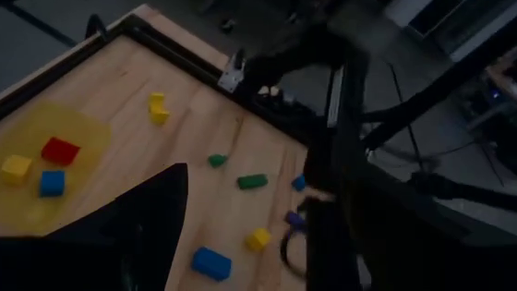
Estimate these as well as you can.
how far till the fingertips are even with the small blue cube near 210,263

Looks like 28.6 cm.

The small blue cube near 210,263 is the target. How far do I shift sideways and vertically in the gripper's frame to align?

Move 5.9 cm left and 32.1 cm down.

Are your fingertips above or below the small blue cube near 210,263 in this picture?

In the picture, the fingertips are above the small blue cube near 210,263.

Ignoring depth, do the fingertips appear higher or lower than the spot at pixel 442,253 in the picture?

In the picture, the fingertips appear higher than the spot at pixel 442,253.

